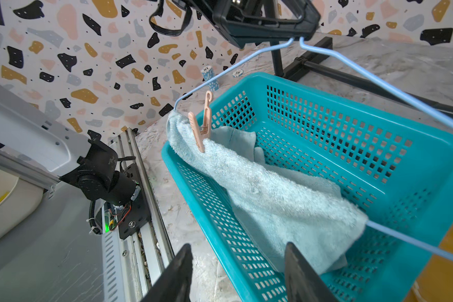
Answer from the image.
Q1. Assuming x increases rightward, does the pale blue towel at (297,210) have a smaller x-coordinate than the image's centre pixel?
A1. No

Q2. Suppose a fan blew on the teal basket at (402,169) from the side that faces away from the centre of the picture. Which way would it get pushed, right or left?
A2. Left

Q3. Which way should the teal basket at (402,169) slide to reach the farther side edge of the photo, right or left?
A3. Left

